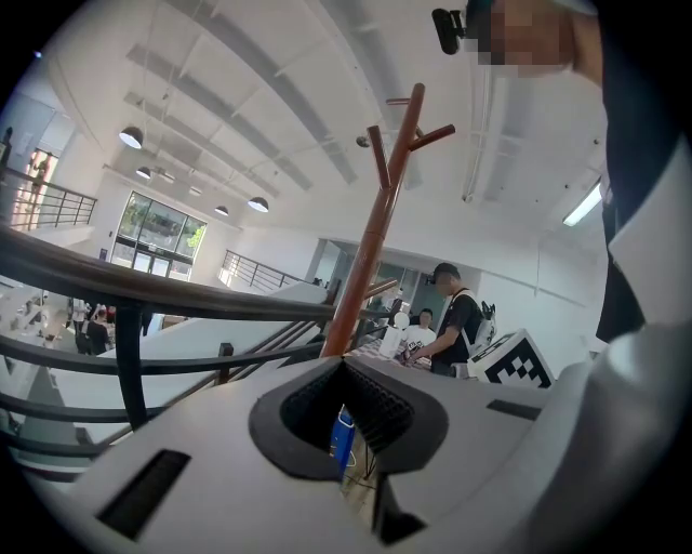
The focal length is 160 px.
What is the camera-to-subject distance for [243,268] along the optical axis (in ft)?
16.318

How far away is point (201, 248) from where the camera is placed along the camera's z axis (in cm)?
457.0

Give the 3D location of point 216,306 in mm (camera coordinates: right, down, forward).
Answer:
(-330, 77, 361)

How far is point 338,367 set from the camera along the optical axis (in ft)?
0.307

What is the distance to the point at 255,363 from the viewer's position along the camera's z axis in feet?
1.692

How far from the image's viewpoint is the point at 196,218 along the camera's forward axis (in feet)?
13.767

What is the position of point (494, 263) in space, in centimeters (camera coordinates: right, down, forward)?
(248.5, -23.0, 209.1)

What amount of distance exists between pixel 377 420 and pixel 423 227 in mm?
3277

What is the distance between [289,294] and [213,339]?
1.239 m

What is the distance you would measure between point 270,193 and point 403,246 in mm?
4128

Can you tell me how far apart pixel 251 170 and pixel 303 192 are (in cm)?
158.3

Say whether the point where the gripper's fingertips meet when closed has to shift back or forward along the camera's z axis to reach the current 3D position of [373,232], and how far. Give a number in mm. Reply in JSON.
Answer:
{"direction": "forward", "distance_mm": 111}

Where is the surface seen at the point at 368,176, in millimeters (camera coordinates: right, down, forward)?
(570, -2268, 3302)

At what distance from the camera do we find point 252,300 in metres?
0.473

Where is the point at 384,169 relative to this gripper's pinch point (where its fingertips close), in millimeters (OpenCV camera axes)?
(51, -208, 93)

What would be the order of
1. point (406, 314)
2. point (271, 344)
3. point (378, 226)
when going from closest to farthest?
point (378, 226)
point (406, 314)
point (271, 344)

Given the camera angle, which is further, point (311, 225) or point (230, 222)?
point (230, 222)

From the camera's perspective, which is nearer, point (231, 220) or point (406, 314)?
point (406, 314)

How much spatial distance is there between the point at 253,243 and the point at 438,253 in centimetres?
531.7

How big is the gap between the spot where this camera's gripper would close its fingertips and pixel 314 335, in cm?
343.8

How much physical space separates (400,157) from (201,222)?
6.756m

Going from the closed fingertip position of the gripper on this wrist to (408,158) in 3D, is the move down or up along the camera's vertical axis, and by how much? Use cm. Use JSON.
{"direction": "up", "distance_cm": 26.2}

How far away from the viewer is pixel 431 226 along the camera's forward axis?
2.730 metres

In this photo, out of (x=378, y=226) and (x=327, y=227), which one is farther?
(x=327, y=227)

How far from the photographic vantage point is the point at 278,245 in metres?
4.464

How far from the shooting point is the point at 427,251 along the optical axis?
269.2 centimetres

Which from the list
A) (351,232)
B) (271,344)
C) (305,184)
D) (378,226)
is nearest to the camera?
(378,226)
